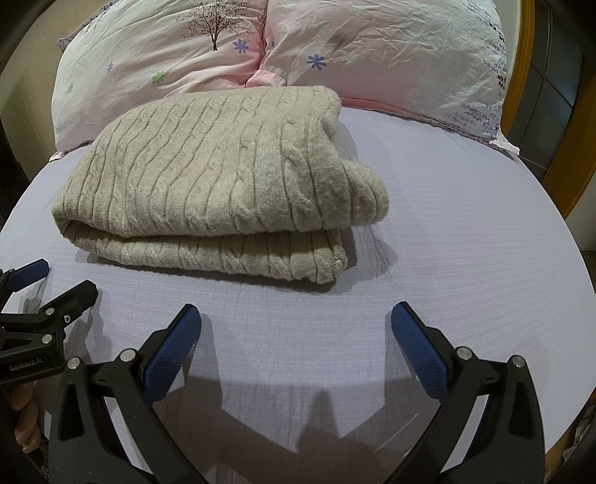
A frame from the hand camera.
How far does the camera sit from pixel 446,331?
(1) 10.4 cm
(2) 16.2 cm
(1) 10.4 cm
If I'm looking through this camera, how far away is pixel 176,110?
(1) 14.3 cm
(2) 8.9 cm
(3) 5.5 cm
(1) 14.3 cm
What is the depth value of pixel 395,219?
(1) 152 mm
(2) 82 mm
(1) 152 mm
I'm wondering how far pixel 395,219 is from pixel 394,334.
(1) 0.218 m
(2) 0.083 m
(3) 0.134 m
(2) 0.083 m
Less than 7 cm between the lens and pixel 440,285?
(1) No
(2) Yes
(1) No
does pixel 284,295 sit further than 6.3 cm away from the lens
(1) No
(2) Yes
(2) Yes
